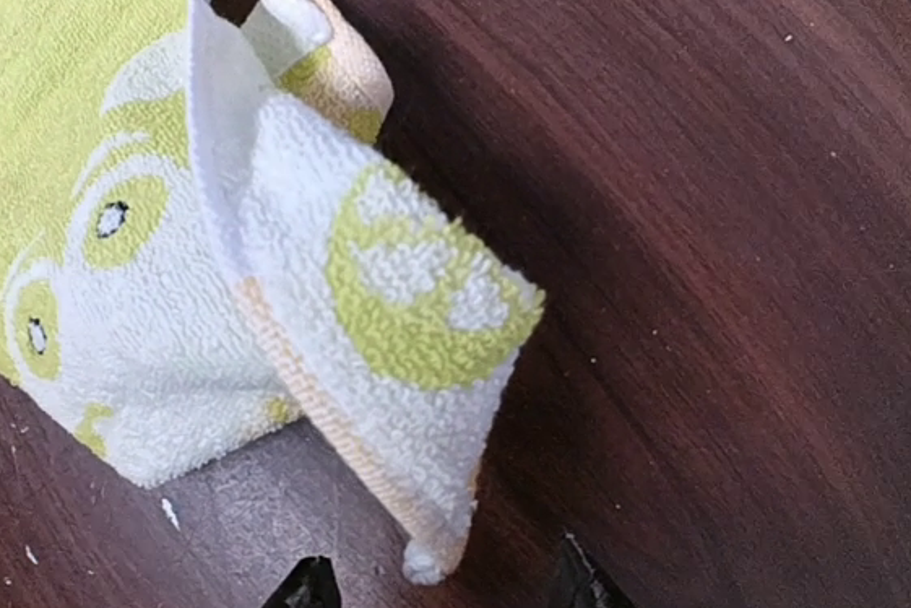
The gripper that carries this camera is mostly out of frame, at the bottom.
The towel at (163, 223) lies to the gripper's left.
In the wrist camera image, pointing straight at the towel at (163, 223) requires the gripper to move up.
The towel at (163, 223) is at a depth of 9.8 centimetres.
